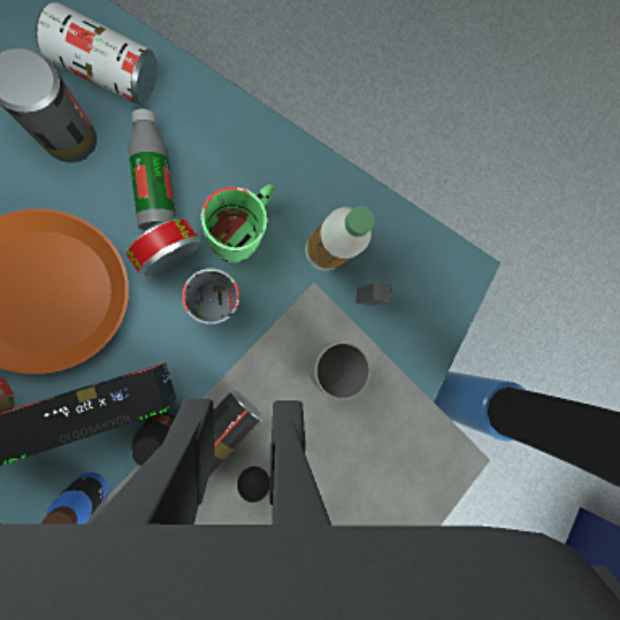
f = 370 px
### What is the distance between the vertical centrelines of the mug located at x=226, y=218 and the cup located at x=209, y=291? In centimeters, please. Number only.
9.2

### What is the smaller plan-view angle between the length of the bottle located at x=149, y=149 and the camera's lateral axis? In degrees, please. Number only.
82

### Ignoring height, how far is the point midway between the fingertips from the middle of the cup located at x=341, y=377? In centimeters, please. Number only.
13.8

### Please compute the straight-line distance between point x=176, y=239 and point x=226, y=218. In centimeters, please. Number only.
10.6

